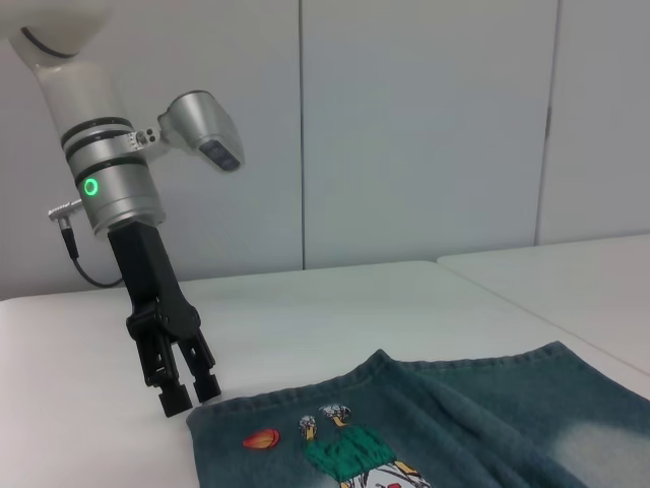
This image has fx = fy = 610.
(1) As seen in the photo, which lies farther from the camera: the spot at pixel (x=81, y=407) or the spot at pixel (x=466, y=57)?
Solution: The spot at pixel (x=466, y=57) is farther.
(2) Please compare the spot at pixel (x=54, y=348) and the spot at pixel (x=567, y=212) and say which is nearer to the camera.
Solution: The spot at pixel (x=54, y=348) is the nearer one.
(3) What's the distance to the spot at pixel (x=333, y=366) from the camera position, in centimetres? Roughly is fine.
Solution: The camera is 58 centimetres from the spot at pixel (x=333, y=366).
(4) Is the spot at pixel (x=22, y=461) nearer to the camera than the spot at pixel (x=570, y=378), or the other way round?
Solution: The spot at pixel (x=22, y=461) is nearer.
